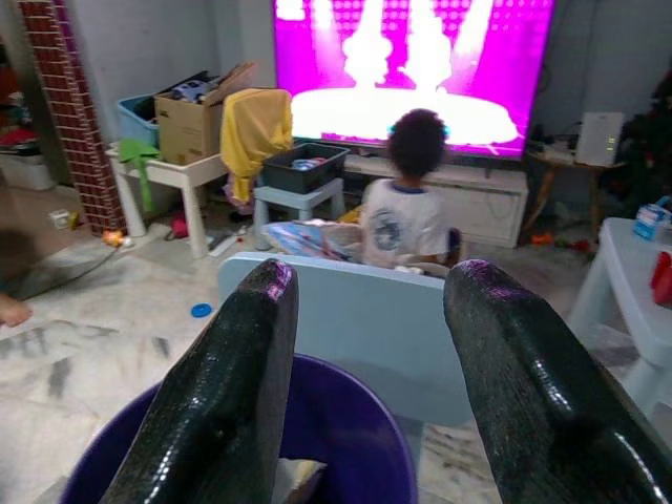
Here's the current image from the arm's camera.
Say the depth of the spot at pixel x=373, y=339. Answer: 48.9cm
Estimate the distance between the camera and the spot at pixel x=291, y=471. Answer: 43.3cm
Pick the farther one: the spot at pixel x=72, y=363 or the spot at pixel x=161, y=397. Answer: the spot at pixel x=72, y=363
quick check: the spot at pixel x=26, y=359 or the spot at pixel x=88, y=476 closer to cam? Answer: the spot at pixel x=88, y=476
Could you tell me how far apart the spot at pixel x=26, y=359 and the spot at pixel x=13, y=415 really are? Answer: 17.9cm
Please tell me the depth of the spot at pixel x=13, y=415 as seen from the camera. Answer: 99.4cm
